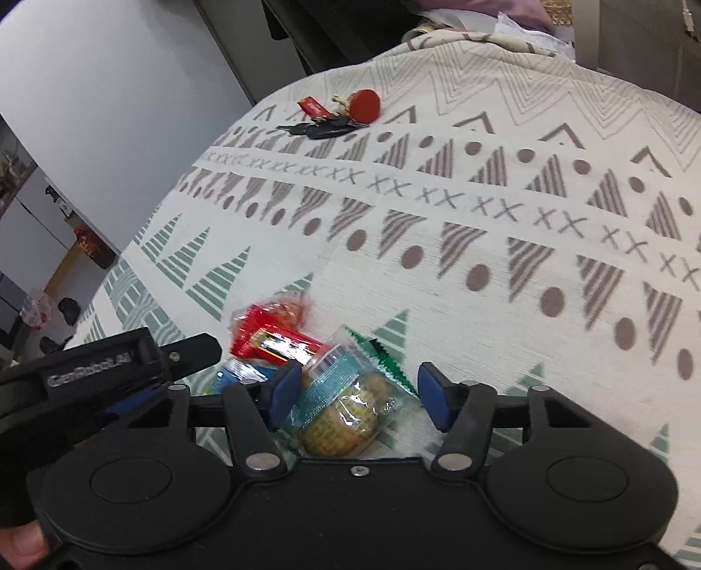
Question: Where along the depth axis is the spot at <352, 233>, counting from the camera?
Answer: 0.243 m, roughly.

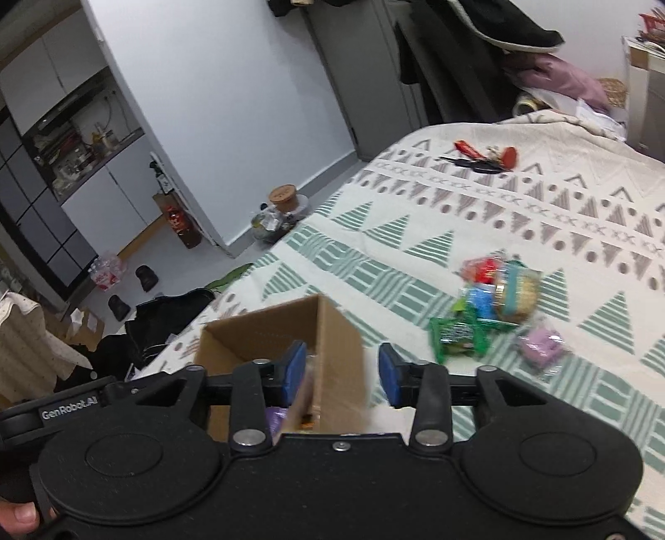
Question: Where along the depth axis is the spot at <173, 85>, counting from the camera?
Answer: 0.996 m, roughly.

